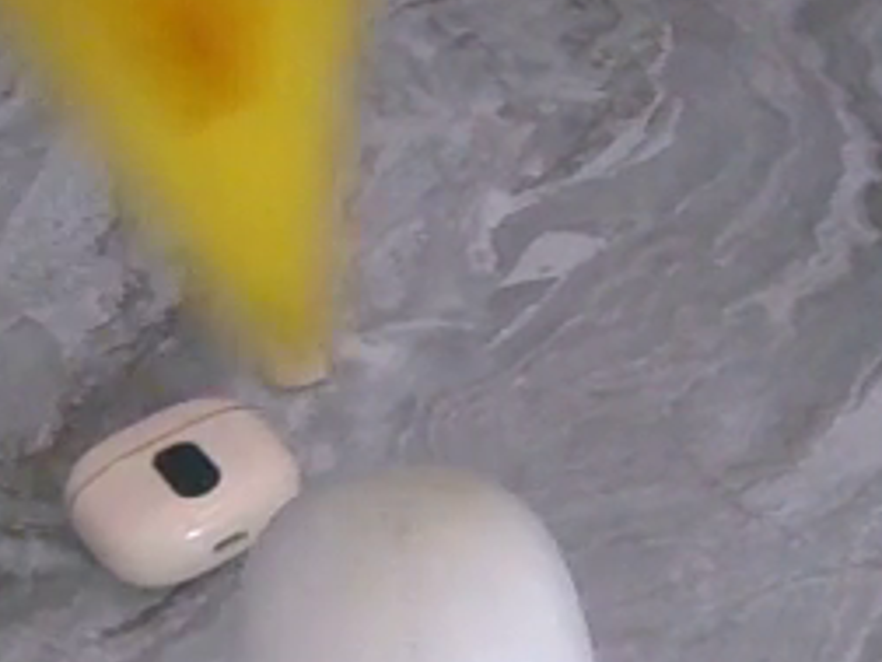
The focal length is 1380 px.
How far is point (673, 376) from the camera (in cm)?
37.4
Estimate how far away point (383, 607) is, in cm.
6.8
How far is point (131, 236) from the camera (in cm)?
44.0
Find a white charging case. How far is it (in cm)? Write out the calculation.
Pixel: (173, 495)
Edge pixels: (86, 541), (280, 444)
Apparent span = √((280 − 86)² + (541 − 444)²) = 217 px
Actual span ≈ 5.2 cm
Depth = focal length × actual span / apparent span = 1380 × 5.2 / 217 = 33.1 cm
